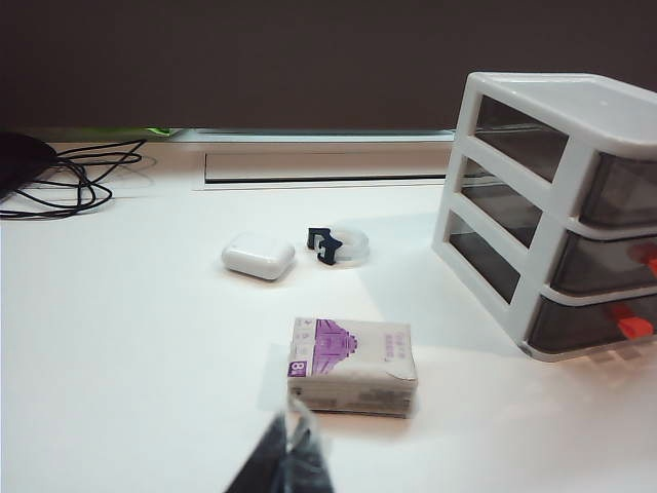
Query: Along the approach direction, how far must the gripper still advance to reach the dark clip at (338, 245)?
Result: 29 centimetres
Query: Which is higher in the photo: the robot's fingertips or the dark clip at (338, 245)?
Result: The dark clip at (338, 245)
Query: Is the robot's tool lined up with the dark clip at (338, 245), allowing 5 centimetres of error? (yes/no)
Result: No
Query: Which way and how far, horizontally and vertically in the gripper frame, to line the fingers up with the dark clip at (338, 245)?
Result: Right: 1 centimetre; down: 12 centimetres
